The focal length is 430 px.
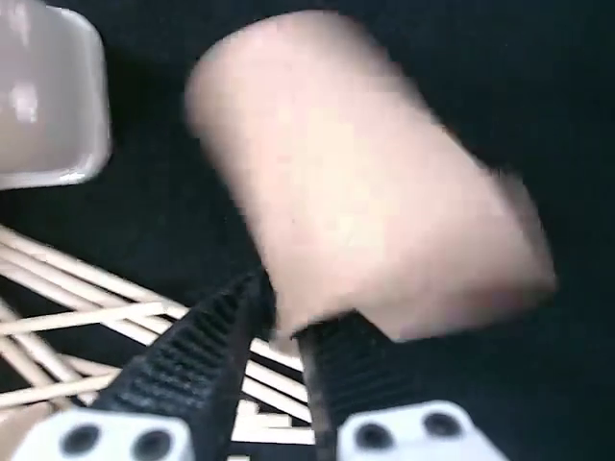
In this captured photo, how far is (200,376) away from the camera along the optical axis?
9.2 centimetres

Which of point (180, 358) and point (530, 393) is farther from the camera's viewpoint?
point (530, 393)

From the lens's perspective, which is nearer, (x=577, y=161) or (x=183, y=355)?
(x=183, y=355)

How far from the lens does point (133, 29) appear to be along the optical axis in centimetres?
18.2

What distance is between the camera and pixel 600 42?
16.5cm

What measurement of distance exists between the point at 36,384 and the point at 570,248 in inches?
8.84

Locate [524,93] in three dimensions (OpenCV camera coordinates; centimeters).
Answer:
(8.0, -5.3, 16.9)

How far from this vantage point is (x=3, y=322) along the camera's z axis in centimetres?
18.9

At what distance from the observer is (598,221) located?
0.168m

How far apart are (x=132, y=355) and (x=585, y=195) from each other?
0.197 metres

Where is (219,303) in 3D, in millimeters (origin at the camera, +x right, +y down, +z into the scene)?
(-27, 20, 118)

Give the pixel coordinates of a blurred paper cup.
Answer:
(366, 193)

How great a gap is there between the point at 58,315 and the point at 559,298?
20.7 centimetres

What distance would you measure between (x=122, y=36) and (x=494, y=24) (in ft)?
0.497

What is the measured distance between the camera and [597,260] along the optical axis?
16.9 centimetres

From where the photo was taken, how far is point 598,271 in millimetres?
169

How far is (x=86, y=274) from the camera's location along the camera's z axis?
0.614ft

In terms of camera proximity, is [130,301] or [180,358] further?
[130,301]
